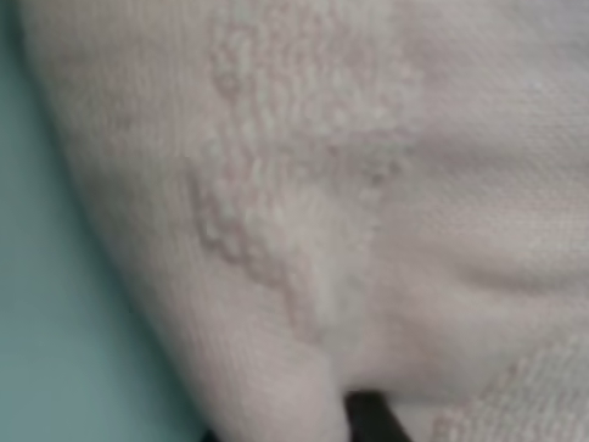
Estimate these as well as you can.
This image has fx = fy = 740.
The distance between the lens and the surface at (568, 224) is ten centimetres.
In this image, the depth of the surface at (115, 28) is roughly eight centimetres.
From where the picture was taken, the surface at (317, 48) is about nine centimetres away.
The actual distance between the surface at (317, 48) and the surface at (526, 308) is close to five centimetres.
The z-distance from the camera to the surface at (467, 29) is nine centimetres.
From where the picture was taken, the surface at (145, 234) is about nine centimetres away.
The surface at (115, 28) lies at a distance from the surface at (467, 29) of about four centimetres.
